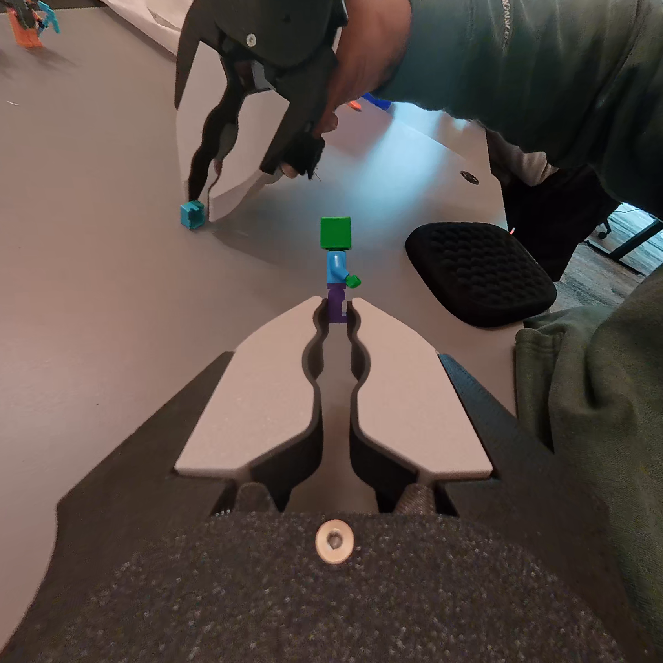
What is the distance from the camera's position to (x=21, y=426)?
5.31 inches

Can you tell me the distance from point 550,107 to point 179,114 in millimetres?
289

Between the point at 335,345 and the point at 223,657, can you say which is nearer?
the point at 223,657

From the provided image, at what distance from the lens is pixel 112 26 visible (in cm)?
34.7

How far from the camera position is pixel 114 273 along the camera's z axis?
0.187 metres

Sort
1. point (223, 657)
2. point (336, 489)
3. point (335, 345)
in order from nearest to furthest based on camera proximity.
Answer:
point (223, 657), point (336, 489), point (335, 345)

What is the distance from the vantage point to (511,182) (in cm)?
84.3

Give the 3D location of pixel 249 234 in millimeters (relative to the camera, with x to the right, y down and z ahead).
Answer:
(-62, -75, 244)

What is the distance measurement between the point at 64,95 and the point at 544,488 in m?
0.390

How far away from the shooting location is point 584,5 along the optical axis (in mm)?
213

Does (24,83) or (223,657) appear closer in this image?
(223,657)

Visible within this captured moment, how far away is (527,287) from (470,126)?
56.1 centimetres

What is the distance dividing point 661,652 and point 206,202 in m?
0.348

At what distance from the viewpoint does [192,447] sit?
0.068m

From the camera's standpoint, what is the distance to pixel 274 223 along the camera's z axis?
0.263 metres

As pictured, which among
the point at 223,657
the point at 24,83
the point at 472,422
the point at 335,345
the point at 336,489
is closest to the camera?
the point at 223,657

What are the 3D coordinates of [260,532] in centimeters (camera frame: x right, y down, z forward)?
(-1.1, 3.2, 5.1)

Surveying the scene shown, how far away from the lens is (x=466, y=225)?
34.7cm

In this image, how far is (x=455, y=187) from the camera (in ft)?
1.485

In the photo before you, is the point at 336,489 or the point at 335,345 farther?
the point at 335,345

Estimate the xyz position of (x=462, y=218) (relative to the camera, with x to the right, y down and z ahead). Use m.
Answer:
(0.171, -0.147, 0.401)

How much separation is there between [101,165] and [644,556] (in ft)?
1.274

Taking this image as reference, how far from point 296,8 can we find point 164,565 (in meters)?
0.229
